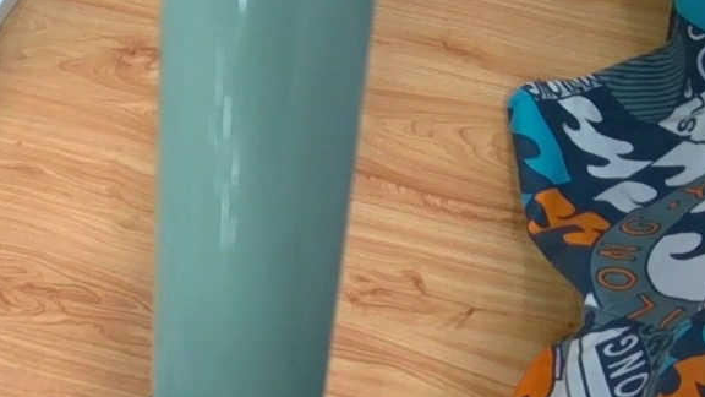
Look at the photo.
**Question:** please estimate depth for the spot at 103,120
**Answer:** 54.0 centimetres

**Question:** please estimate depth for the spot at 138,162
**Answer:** 53.6 centimetres

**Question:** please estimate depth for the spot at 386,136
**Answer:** 57.0 centimetres

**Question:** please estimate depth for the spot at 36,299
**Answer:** 49.5 centimetres

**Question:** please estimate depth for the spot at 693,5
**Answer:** 54.9 centimetres

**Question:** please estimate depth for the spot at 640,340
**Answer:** 40.1 centimetres

